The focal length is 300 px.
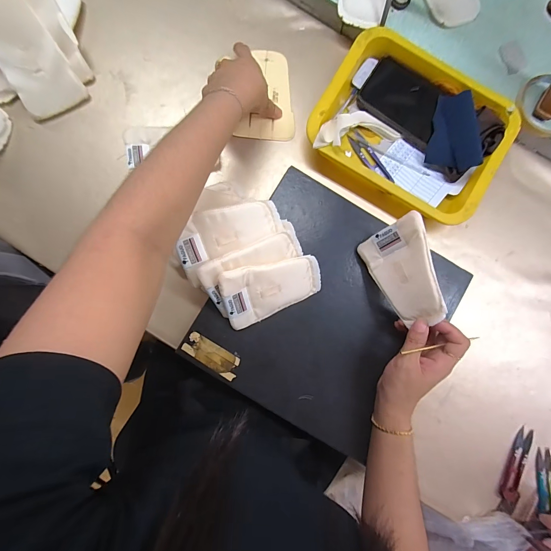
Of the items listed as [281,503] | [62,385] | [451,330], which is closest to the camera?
[62,385]

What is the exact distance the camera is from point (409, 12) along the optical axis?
0.462 meters

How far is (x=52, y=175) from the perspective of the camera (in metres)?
0.443

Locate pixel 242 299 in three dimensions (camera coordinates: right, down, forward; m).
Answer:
(-0.043, 0.032, 0.382)

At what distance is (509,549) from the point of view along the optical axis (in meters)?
0.384

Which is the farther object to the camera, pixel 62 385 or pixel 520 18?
pixel 520 18

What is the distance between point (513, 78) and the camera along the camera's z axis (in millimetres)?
460

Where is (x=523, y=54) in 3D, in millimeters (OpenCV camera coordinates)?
(350, -308, 463)

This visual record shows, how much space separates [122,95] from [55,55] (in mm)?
86

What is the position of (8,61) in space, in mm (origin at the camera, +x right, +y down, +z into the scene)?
(-350, -276, 404)

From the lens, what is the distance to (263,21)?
476 mm

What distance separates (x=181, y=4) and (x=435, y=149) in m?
0.431

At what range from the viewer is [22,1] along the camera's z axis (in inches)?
15.25

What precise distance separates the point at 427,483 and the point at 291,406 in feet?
0.773

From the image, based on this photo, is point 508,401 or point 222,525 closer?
point 222,525

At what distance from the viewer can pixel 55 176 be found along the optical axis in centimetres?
44.3

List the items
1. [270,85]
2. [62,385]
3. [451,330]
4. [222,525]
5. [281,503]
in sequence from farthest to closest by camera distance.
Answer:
[270,85] > [451,330] > [281,503] > [222,525] > [62,385]

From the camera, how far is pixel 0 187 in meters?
0.432

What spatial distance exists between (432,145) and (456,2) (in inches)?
7.89

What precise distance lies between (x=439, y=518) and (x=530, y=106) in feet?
2.005

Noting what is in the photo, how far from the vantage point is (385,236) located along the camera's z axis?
38.8 cm

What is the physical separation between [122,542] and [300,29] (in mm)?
615

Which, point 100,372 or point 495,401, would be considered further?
point 495,401
